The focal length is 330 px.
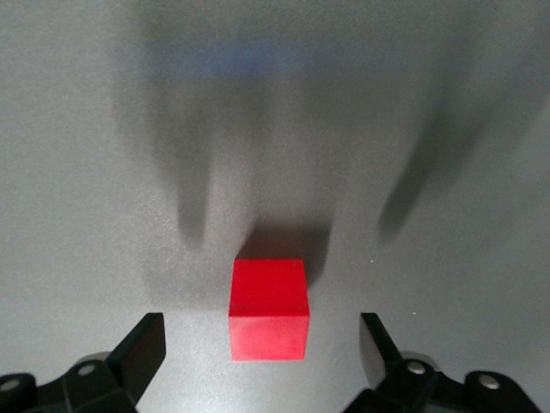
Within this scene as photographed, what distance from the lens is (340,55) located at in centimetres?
11.6

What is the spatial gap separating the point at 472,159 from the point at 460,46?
0.048 meters

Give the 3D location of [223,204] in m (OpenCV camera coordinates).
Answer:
(-0.025, -0.002, 0.152)

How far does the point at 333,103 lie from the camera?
0.126 m

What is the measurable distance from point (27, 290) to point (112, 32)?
15.1cm

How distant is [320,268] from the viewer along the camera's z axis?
17.7cm

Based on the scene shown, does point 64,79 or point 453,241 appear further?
point 453,241

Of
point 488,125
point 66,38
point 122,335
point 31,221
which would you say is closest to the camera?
point 66,38

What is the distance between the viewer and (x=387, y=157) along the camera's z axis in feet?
0.458

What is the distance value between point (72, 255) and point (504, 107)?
20.6cm

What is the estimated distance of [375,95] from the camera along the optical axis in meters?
0.124

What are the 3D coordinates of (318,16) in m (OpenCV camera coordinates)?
(0.014, -0.063, 0.109)

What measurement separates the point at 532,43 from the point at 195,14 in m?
0.116

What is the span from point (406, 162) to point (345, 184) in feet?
0.089

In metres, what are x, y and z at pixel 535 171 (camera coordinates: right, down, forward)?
(0.114, -0.016, 0.145)

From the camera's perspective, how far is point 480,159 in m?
0.141

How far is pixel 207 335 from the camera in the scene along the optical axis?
0.209 metres

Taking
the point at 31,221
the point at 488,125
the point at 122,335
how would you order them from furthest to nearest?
the point at 122,335
the point at 31,221
the point at 488,125

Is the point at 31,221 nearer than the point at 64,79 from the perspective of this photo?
No

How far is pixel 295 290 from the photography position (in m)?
0.155

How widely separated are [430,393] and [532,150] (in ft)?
0.361

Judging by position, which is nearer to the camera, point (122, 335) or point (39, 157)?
point (39, 157)

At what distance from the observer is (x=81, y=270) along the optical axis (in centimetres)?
17.4
